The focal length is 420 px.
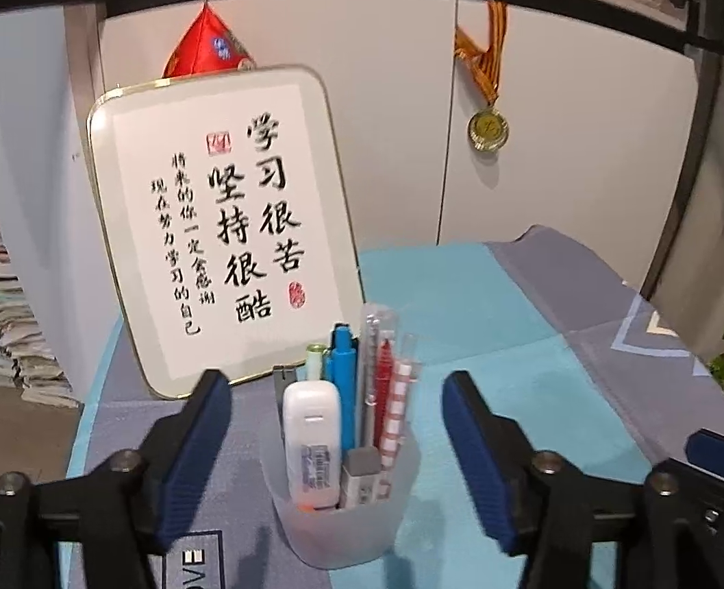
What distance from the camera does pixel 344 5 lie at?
1.532 ft

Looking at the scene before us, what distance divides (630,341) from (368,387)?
32.6cm

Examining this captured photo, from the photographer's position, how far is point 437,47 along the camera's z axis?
0.515 metres

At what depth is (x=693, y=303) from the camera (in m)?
0.752

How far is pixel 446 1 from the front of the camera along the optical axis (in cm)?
47.5

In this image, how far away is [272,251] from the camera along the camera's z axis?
31.8cm

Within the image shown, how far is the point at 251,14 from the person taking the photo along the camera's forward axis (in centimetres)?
45.6

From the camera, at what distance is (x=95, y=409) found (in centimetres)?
28.4

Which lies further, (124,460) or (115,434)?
(115,434)

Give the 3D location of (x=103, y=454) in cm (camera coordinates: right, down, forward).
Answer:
(-18.8, 12.2, 25.1)

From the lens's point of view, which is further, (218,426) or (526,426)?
(526,426)

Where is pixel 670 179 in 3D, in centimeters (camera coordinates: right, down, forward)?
(64.5, -22.6, 67.5)

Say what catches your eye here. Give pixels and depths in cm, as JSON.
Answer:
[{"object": "blue pen", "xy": [340, 373], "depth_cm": 18.5}, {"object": "white correction tape", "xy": [311, 441], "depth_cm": 17.5}]

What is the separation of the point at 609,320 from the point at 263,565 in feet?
1.295

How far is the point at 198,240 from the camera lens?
0.293 meters

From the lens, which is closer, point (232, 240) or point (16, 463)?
point (232, 240)

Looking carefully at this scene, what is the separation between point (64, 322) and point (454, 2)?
2.823 ft

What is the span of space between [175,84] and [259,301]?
182mm
